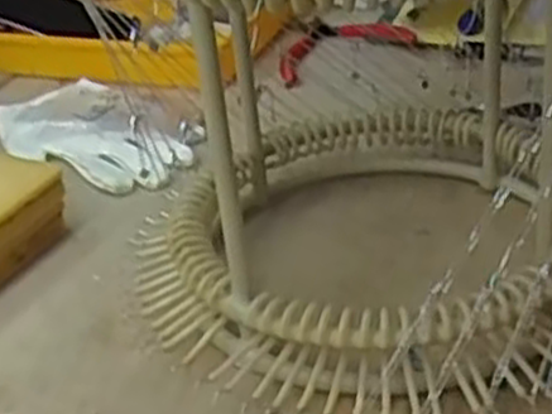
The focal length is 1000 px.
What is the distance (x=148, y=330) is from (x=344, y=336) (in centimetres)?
10.2

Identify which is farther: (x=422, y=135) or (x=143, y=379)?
(x=422, y=135)

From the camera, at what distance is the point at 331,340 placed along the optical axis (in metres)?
0.405

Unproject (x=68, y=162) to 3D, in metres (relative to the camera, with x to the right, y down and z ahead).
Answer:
(-0.131, -0.028, 0.628)

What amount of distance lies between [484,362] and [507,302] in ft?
0.090

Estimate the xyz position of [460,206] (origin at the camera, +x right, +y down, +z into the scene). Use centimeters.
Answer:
(10.0, 0.0, 54.2)

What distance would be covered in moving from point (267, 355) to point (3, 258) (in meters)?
0.162

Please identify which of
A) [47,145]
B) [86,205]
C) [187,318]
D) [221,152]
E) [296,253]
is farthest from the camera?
[47,145]

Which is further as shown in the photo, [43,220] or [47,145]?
[47,145]

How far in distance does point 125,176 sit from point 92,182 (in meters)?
0.025

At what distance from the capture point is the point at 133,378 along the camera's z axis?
438mm

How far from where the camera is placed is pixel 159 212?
547 millimetres

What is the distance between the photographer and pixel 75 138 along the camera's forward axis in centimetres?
64.4

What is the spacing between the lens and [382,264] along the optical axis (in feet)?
1.662

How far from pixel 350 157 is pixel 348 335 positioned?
0.190 m

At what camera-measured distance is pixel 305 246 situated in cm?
52.4

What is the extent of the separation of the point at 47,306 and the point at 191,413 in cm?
11.9

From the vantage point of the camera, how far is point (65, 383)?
0.446 m

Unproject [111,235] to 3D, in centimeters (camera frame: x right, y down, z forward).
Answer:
(-9.0, 1.6, 54.6)

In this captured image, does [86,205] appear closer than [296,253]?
No

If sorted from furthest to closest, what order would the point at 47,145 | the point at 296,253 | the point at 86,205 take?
the point at 47,145, the point at 86,205, the point at 296,253

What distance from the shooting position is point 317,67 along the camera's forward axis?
0.563 metres

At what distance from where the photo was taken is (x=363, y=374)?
40.8 centimetres
